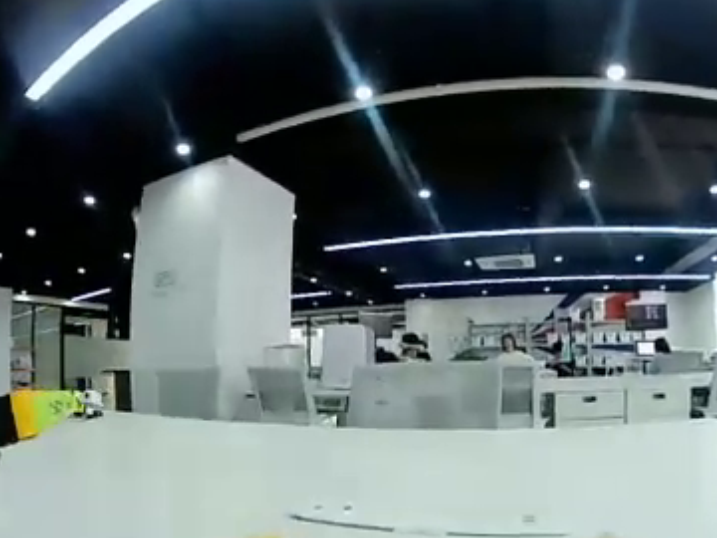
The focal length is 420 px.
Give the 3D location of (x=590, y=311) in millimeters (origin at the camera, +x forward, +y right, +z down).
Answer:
(4533, 2808, 448)

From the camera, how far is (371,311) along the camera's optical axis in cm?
537.4

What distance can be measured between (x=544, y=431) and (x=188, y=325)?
264.8 centimetres

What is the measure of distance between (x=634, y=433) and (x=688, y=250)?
215.39 inches

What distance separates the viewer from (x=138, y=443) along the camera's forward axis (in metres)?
0.793

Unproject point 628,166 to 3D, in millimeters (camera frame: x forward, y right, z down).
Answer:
(3456, 2579, -1147)

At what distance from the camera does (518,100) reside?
294.4cm

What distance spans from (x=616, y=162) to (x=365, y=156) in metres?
2.438

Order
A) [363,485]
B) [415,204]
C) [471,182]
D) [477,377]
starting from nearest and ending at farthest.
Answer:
[363,485], [477,377], [471,182], [415,204]

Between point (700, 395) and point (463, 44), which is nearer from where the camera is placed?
point (700, 395)

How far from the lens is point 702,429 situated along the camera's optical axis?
1.988ft

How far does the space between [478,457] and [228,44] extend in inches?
111.02

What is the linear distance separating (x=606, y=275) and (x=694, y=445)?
487.4 centimetres

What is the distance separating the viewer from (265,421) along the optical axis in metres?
2.530

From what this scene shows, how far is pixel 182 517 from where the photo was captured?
379mm

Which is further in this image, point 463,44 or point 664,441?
point 463,44

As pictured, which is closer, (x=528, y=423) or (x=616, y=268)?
(x=528, y=423)

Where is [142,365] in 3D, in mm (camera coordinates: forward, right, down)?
(2983, -1757, 678)

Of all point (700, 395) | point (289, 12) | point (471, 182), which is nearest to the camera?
point (700, 395)

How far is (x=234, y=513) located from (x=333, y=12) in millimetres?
2626

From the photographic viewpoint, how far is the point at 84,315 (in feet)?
20.290

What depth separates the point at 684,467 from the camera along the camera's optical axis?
404 millimetres

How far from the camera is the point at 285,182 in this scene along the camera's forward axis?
438.6 cm
